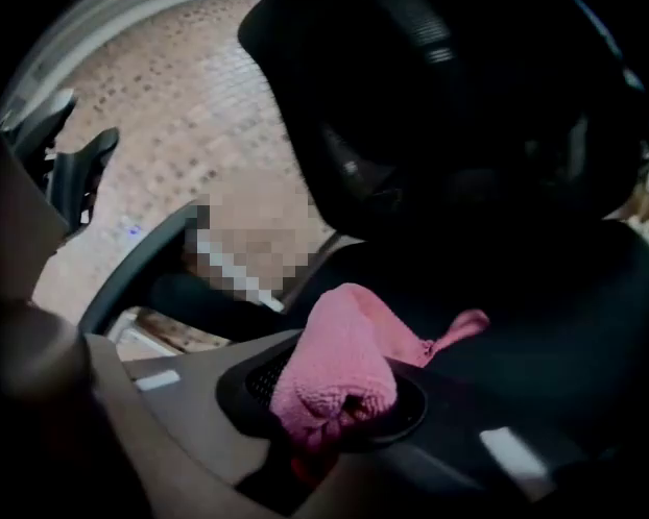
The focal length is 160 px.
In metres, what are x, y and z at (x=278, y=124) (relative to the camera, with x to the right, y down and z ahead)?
(-0.285, -0.818, 0.752)

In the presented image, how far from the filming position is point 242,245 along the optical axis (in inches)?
34.01

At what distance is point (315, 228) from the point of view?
1.10 meters

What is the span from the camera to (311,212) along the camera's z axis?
104.8cm

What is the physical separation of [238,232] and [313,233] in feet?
1.64

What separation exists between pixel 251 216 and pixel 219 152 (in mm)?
400

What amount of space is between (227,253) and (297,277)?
1.645 feet

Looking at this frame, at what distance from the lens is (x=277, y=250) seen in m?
0.99

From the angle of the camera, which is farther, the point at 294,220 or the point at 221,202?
the point at 294,220

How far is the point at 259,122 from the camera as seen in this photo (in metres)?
0.69

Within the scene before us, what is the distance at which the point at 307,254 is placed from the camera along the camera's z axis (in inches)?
44.17

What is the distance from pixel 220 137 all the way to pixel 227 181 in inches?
10.19

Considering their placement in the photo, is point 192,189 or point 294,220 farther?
point 294,220

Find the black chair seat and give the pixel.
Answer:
[553,337]

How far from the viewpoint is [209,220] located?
72.4 cm

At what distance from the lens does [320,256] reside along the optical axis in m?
1.19

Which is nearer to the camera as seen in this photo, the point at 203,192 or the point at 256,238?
the point at 203,192

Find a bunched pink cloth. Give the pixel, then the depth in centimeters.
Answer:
(340,357), 6.2 centimeters

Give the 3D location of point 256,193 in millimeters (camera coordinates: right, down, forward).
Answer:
(-396, -381, 824)
